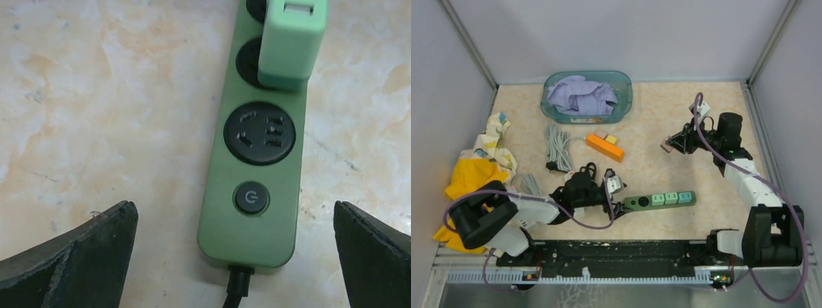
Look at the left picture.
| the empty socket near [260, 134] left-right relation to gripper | right |
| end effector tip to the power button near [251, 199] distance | 2 cm |
